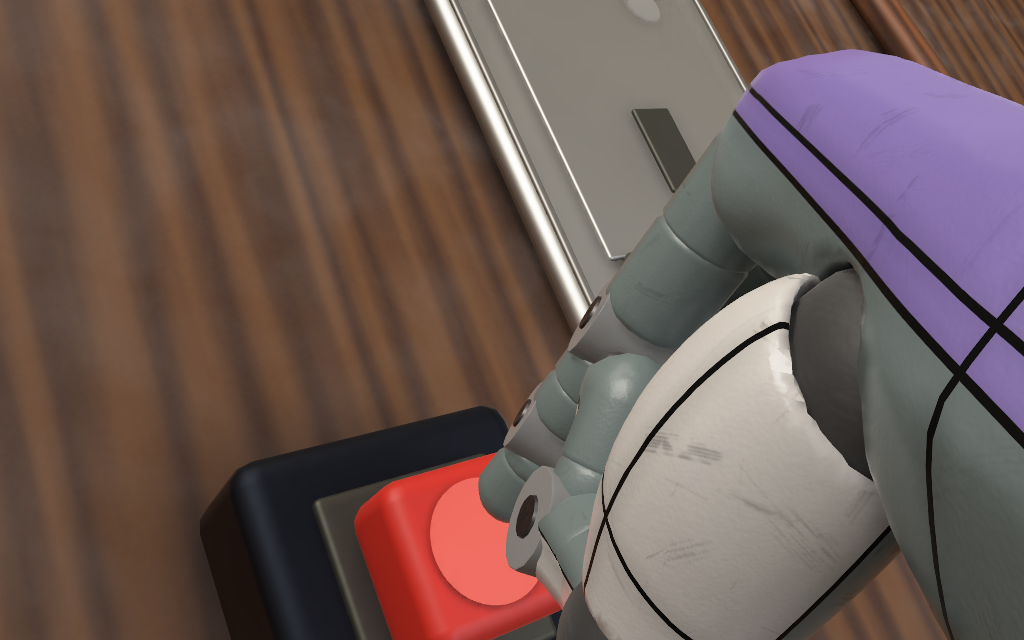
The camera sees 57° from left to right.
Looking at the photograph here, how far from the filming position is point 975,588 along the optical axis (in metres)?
0.067

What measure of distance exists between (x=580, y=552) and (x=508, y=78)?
0.329m

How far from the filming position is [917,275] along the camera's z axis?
76 millimetres

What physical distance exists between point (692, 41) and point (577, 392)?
38.9cm

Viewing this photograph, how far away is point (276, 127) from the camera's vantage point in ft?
1.204

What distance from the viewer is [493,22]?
43.6cm

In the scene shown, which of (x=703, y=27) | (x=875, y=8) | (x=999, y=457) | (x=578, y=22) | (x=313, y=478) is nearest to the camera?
(x=999, y=457)

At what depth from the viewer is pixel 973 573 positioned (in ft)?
0.219

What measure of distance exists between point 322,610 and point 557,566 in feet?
0.410

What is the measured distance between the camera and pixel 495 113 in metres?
0.410

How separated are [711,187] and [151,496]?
0.216m

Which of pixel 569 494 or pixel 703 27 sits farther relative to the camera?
pixel 703 27

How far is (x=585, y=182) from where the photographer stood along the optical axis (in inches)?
16.19

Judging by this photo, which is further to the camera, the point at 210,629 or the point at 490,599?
the point at 210,629

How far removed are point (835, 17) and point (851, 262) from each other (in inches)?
24.16

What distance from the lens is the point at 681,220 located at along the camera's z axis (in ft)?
0.472

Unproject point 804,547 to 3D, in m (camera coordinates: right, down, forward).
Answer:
(0.027, 0.021, 0.089)

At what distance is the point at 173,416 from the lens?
0.295 meters

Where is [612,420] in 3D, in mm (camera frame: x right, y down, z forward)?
(15, 15, 142)

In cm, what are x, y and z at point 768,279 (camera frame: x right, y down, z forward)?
(4.3, -0.7, 15.9)

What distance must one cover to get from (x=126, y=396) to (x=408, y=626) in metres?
0.124

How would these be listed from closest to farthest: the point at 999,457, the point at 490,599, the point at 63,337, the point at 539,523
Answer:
the point at 999,457 < the point at 539,523 < the point at 490,599 < the point at 63,337

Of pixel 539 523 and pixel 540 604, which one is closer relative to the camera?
pixel 539 523
